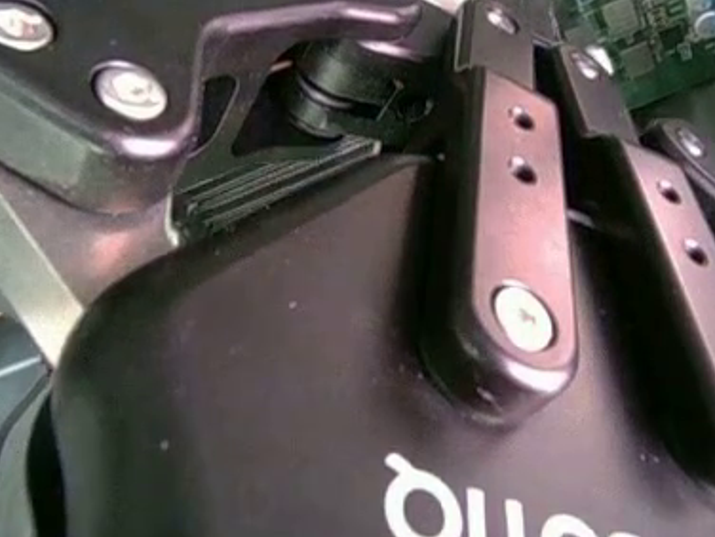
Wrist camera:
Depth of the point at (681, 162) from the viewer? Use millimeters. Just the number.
104
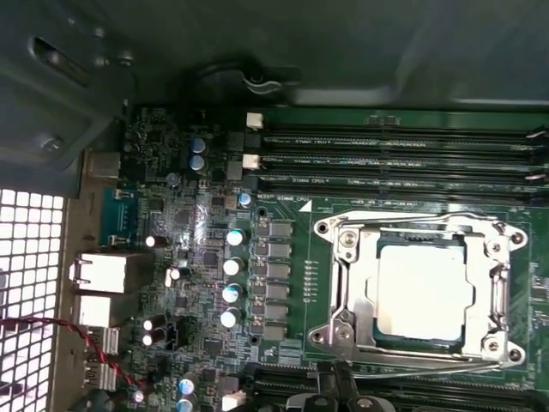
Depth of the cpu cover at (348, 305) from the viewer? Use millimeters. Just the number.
166
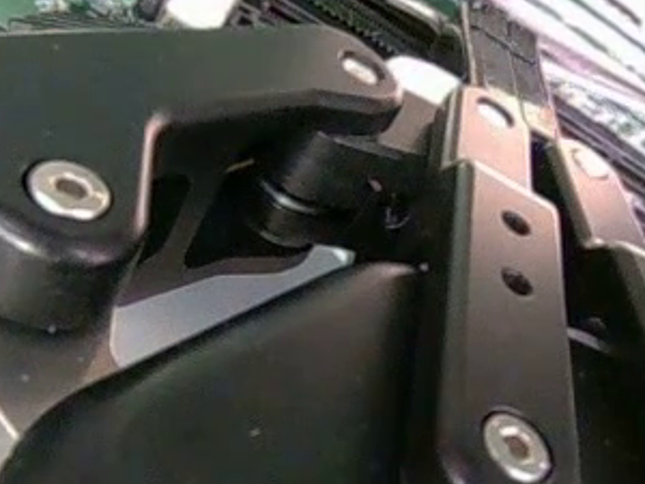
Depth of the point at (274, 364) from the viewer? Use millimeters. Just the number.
69
